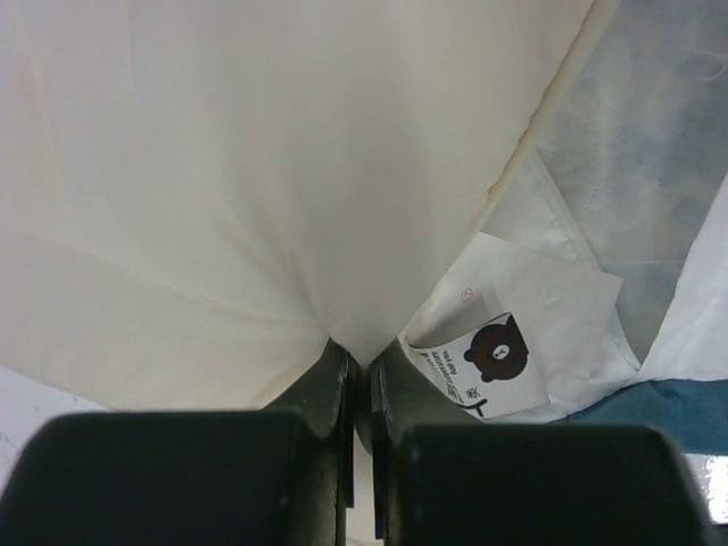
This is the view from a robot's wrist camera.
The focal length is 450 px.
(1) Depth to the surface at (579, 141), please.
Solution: It's roughly 21.7 centimetres from the lens.
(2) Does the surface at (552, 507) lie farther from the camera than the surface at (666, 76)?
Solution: no
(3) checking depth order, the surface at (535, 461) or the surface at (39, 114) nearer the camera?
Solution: The surface at (535, 461) is in front.
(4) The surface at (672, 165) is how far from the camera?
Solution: 21.8 centimetres from the camera.
